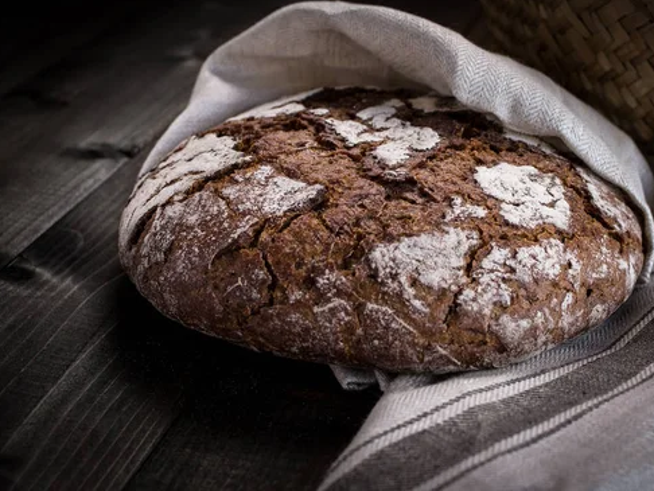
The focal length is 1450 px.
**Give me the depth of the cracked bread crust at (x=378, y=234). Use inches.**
25.9 inches

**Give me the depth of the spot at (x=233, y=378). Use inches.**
26.9 inches

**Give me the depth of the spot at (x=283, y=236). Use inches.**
26.1 inches

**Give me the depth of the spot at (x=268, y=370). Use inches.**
27.0 inches

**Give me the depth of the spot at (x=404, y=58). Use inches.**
30.2 inches

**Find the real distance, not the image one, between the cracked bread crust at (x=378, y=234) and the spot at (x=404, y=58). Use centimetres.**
14.3 centimetres

